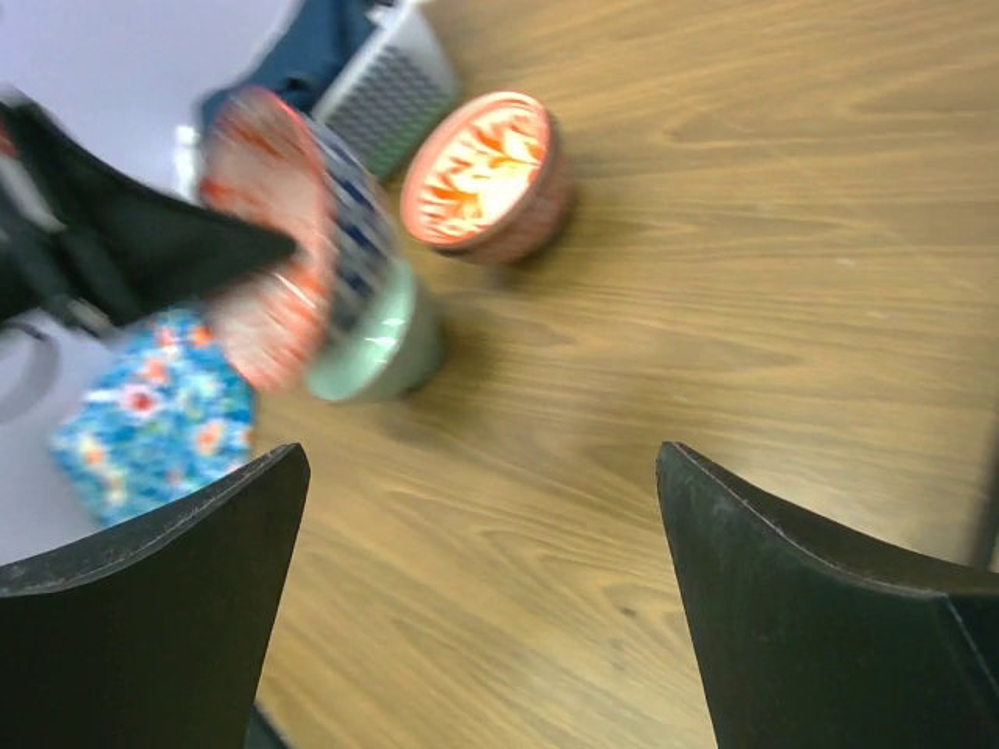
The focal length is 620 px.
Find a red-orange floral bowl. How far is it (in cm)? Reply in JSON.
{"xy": [490, 188], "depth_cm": 44.5}
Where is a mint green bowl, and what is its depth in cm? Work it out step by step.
Pixel: (394, 351)
Endpoints: (347, 400), (430, 296)
Apparent span = sqrt((430 - 347)**2 + (400 - 296)**2) = 133 px
True span ~ 9.0 cm
Distance from the camera = focal length * true span / apparent span = 620 * 9.0 / 133 = 42.0 cm
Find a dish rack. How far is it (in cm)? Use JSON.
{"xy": [397, 89], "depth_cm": 52.6}
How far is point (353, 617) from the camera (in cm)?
41.8
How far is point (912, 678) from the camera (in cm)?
5.8
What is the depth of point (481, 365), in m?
0.429
